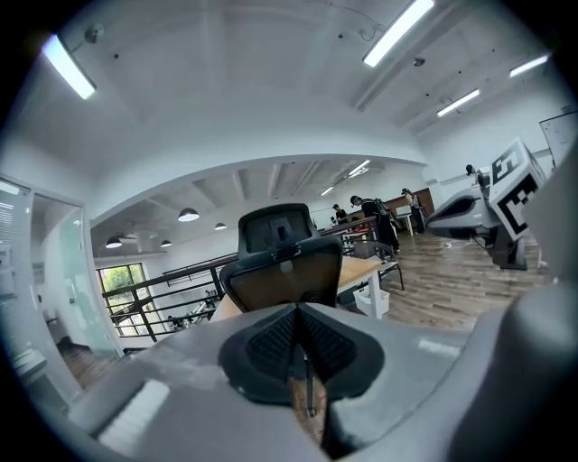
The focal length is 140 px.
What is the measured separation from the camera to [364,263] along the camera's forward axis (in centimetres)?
91.6
